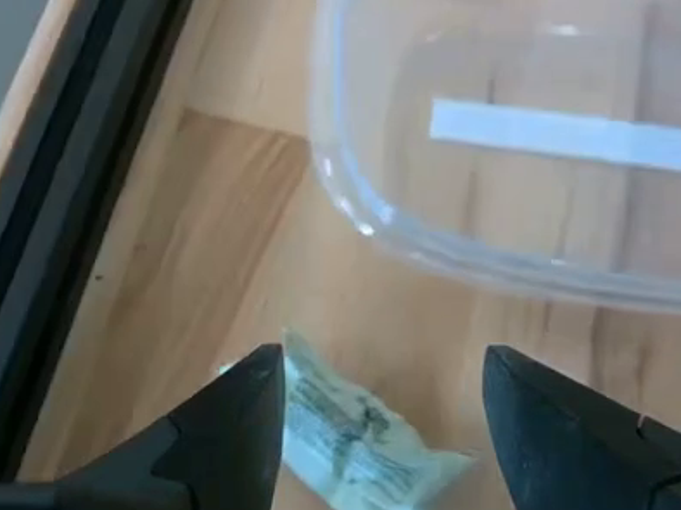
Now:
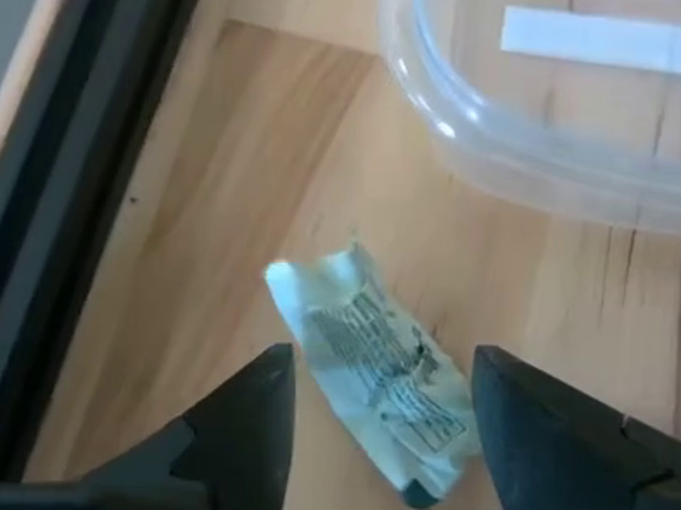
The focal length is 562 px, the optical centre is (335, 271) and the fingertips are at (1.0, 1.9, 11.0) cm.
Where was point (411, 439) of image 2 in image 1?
[377, 496]
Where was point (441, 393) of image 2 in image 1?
[395, 449]
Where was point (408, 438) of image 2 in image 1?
[375, 495]
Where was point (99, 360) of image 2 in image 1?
[68, 425]
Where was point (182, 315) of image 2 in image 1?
[146, 383]
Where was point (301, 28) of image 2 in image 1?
[252, 117]
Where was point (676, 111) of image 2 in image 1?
[583, 192]
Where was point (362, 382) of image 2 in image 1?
[321, 454]
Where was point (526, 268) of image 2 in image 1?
[455, 337]
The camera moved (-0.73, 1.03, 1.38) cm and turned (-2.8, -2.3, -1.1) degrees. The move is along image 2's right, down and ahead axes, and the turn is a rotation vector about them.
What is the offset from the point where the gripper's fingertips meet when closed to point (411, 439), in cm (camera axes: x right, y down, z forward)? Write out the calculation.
In image 1: (377, 496)
Lens distortion: small
With the camera's turn undone = (377, 496) rotated by (2.8, 2.3, 1.1) degrees = (395, 466)
Shift in y = 466 - 439 = 27 px
Pixels from centre = 466 - 271 = 195 px
Depth = (focal length × move down - pixels from centre × move ahead) / shift = (562 × 1.03 - 195 × 1.38) / 27 = (578.86 - 269.1) / 27 = 309.76 / 27 = 11.5 cm
Right of the camera = (x - centre x) × depth / focal length = (411 - 335) × 11.5 / 562 = 1.6 cm
Down from the camera = (y - centre y) × depth / focal length = (439 - 271) × 11.5 / 562 = 3.4 cm
From the fingertips = (right, down, depth) - fingertips = (1.6, 3.4, 11.5) - (1.0, 1.9, 11.0) = (0.6, 1.5, 0.5) cm
Between the fingers? maybe
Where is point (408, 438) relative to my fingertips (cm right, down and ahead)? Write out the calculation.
In image 1: (375, 495)
Lens distortion: small
With the camera's turn undone = (375, 495) rotated by (2.8, 2.3, 1.1) degrees = (393, 465)
Shift in y = 465 - 438 = 27 px
Pixels from centre = 465 - 271 = 194 px
Depth = (focal length × move down - pixels from centre × move ahead) / shift = (562 × 1.03 - 194 × 1.38) / 27 = (578.86 - 267.72) / 27 = 311.14 / 27 = 11.5 cm
Right of the camera = (x - centre x) × depth / focal length = (408 - 335) × 11.5 / 562 = 1.5 cm
Down from the camera = (y - centre y) × depth / focal length = (438 - 271) × 11.5 / 562 = 3.4 cm
From the fingertips = (right, down, depth) - fingertips = (1.5, 3.4, 11.5) - (1.0, 1.9, 11.0) = (0.5, 1.5, 0.5) cm
Between the fingers? maybe
